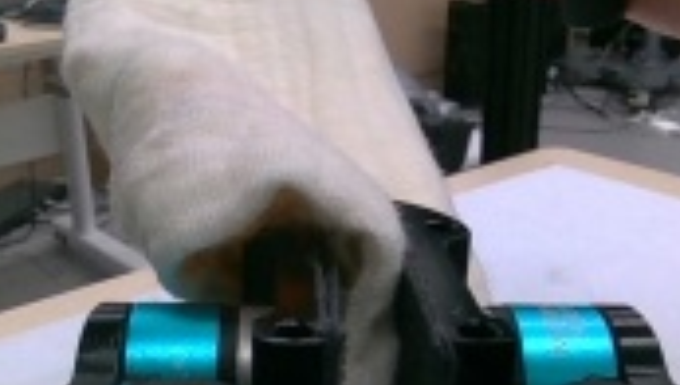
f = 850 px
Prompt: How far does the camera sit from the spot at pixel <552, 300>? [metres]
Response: 0.561 m

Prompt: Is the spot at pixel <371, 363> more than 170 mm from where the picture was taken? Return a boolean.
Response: false

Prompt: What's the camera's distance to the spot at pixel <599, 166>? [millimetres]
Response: 823 mm

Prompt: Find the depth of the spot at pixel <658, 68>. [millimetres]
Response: 3700 mm

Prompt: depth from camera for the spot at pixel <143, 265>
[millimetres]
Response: 1929 mm

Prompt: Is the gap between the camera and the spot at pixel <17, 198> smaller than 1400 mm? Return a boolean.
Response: false

